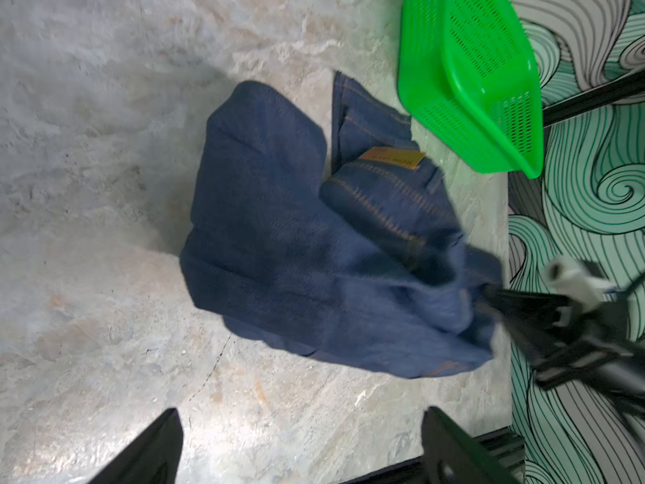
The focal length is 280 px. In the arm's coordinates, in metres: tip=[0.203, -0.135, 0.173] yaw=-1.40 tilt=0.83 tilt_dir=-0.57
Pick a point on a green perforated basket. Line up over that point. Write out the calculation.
Green perforated basket: at (454, 98)
Where the gripper would land: (175, 346)
Error right in the picture ≈ 0.329 m
Error up in the picture ≈ 0.287 m
Picture right, in the arm's axes = (cos(yaw), sin(yaw)) = (cos(-1.40), sin(-1.40)) = (0.170, -0.985)
Picture up, in the arm's axes = (-sin(yaw), cos(yaw)) = (0.985, 0.170)
Move = error right × picture right + error up × picture up = 0.329 × (0.170, -0.985) + 0.287 × (0.985, 0.170) = (0.339, -0.275) m
Goal = tip + move = (0.203, -0.135) + (0.339, -0.275) = (0.542, -0.410) m
Distance to move = √(0.339² + (-0.275)²) = 0.437 m
Already lined up (within 0.02 m)? 0.437 ≥ 0.02, so no
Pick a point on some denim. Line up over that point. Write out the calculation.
Denim: at (337, 269)
Where the gripper would land: (175, 346)
Error right in the picture ≈ 0.053 m
Error up in the picture ≈ 0.052 m
Picture right, in the arm's axes = (cos(yaw), sin(yaw)) = (cos(-1.40), sin(-1.40)) = (0.170, -0.985)
Picture up, in the arm's axes = (-sin(yaw), cos(yaw)) = (0.985, 0.170)
Move = error right × picture right + error up × picture up = 0.053 × (0.170, -0.985) + 0.052 × (0.985, 0.170) = (0.060, -0.043) m
Goal = tip + move = (0.203, -0.135) + (0.060, -0.043) = (0.263, -0.178) m
Distance to move = √(0.060² + (-0.043)²) = 0.074 m
Already lined up (within 0.02 m)? 0.074 ≥ 0.02, so no
